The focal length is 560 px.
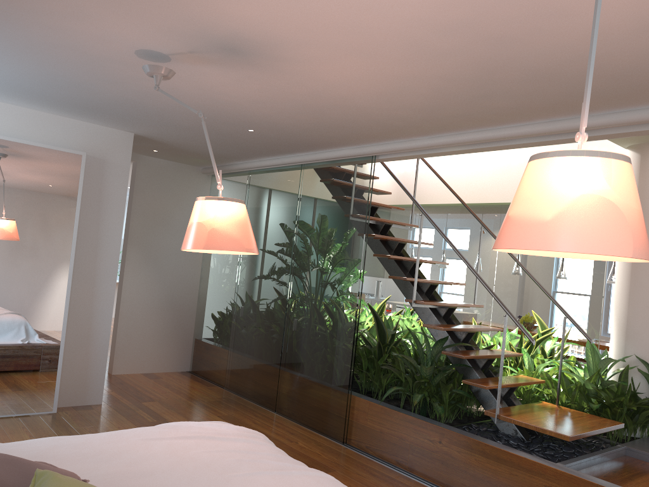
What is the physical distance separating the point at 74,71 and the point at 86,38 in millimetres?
639

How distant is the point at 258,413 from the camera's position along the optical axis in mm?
5019

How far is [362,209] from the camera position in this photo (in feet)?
14.7

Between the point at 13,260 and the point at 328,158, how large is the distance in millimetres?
2576

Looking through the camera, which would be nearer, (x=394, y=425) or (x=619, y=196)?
(x=619, y=196)

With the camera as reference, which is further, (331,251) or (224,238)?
(331,251)

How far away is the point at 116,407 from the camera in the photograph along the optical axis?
15.6 feet

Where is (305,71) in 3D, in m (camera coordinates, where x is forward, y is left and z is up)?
(2.85, 0.10, 0.87)

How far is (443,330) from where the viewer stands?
4073 millimetres

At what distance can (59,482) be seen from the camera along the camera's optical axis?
1451mm

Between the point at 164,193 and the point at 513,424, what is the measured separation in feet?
14.0

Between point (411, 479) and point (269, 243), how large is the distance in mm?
2541

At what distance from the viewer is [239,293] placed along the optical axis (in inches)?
227

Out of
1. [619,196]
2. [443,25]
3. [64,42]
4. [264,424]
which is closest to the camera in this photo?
[619,196]

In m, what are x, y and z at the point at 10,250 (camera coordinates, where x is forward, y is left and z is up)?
(4.21, 2.35, -0.05)

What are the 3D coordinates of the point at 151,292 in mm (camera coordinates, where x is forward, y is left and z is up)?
(6149, 1897, -530)

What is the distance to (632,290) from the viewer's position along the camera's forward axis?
4.30 meters

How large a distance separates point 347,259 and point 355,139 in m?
0.98

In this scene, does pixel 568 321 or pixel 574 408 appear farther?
pixel 568 321

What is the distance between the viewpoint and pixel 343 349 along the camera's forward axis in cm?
449

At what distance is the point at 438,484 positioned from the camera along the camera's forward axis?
3753 millimetres

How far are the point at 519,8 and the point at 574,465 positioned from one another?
2.68 meters

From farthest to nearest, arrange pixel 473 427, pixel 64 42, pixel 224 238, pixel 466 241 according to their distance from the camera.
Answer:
pixel 466 241 > pixel 473 427 > pixel 64 42 > pixel 224 238
